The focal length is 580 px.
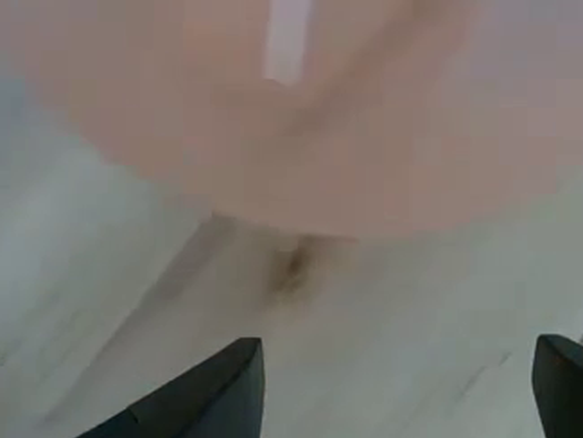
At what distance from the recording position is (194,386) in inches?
3.15

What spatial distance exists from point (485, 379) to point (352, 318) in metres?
0.055

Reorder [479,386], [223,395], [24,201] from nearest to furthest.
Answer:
[223,395], [24,201], [479,386]

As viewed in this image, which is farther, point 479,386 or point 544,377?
point 479,386

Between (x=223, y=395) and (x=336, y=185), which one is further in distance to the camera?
(x=336, y=185)

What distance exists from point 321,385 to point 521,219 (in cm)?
8.9

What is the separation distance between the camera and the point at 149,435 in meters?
0.066

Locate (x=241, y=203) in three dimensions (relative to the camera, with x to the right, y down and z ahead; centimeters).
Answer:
(-1.5, -0.4, 18.4)

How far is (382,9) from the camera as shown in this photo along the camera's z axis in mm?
189

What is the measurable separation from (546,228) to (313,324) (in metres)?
0.089

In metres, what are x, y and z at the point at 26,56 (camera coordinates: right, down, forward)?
(-0.076, -0.046, 0.175)

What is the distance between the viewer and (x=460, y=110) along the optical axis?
193 millimetres

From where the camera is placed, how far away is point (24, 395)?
0.582ft

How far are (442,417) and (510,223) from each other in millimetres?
72

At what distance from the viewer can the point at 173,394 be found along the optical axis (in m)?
0.077

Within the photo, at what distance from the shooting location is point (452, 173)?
0.194m

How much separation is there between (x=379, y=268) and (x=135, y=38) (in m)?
0.103

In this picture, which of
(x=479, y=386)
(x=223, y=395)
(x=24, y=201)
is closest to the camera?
(x=223, y=395)

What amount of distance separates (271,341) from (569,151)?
0.123 meters

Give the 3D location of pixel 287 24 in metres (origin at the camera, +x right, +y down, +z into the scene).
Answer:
(-0.001, -0.060, 0.185)

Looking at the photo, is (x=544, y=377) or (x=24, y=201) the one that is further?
(x=24, y=201)

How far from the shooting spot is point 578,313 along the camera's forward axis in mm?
203

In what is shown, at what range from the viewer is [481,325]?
0.198m
